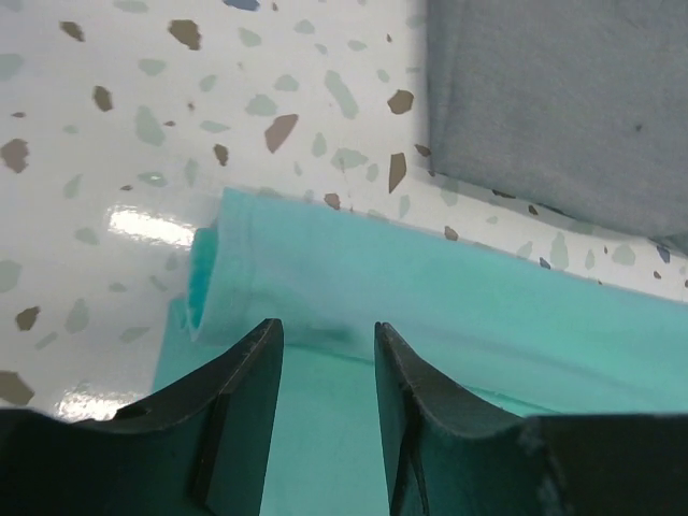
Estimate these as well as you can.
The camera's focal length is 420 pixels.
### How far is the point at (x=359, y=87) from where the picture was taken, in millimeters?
257 millimeters.

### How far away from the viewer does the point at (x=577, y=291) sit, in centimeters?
27.5 centimeters.

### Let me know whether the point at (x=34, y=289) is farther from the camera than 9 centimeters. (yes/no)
Yes.

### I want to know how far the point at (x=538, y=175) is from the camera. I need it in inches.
10.0 inches.

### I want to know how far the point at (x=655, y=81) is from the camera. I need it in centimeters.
29.7 centimeters.

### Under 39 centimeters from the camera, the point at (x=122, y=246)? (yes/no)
Yes.

